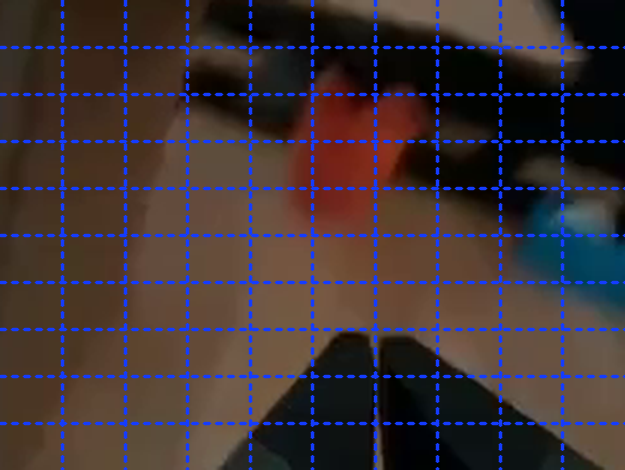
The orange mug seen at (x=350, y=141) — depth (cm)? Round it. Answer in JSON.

{"answer_cm": 63}

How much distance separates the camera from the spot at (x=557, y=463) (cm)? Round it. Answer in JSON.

{"answer_cm": 7}

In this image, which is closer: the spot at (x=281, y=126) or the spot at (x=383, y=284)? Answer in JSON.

{"answer": "spot at (x=383, y=284)"}

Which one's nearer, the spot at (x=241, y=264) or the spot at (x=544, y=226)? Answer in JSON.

{"answer": "spot at (x=241, y=264)"}

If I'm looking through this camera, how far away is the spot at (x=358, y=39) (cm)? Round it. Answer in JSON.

{"answer_cm": 63}

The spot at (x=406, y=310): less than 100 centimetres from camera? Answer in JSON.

{"answer": true}

